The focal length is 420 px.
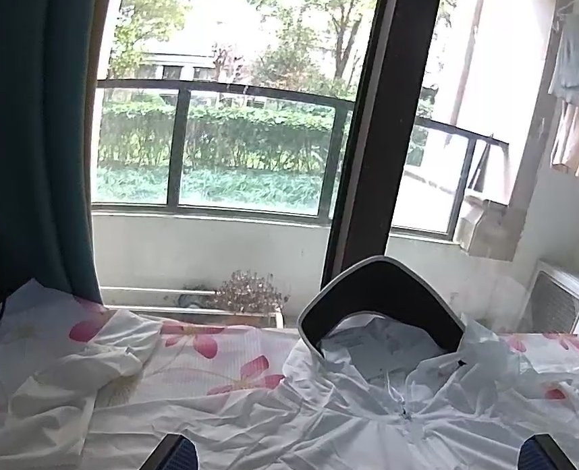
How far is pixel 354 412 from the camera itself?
0.365 m

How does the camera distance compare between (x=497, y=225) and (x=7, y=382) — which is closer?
(x=7, y=382)

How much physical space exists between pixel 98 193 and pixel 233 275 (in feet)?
2.573

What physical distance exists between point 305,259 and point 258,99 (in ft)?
2.577

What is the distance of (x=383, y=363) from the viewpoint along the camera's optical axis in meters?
0.459

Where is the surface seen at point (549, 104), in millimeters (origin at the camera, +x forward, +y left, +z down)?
(1781, -1280, -749)

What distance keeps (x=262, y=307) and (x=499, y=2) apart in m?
2.004

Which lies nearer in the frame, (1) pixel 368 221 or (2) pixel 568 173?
(1) pixel 368 221

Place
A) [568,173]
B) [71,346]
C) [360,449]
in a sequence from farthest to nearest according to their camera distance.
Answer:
[568,173] → [71,346] → [360,449]

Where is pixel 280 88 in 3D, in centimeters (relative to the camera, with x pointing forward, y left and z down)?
(184.0, 5.9, -67.5)

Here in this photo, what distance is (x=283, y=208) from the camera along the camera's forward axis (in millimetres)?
2003

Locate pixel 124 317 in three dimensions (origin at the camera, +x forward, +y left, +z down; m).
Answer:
(0.490, 0.210, 0.093)

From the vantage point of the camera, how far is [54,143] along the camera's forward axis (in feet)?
1.306

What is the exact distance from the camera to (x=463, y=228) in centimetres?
210.9

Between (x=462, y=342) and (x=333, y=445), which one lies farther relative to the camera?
(x=462, y=342)

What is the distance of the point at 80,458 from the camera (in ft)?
0.904

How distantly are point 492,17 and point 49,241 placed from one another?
2.276 m

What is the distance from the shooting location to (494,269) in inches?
83.34

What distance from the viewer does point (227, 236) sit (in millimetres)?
1910

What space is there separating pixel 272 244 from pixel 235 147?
487 millimetres

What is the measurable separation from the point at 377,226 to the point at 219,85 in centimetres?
146.1

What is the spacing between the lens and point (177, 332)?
1.602ft

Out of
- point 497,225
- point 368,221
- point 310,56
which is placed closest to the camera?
point 368,221
